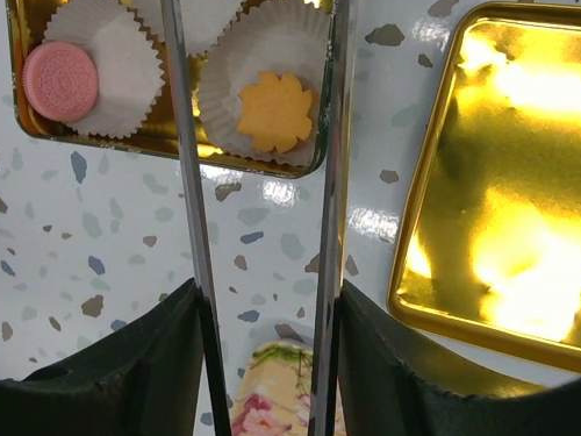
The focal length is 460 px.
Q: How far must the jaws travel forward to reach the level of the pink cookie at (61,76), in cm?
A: around 15.2 cm
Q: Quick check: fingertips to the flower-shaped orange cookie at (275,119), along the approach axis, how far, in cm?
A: around 11.9 cm
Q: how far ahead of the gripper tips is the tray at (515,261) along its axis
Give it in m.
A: around 0.068 m
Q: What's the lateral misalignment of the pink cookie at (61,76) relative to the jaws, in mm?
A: 119 mm left
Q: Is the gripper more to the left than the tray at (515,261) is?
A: yep
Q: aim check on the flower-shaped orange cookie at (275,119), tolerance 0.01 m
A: nope
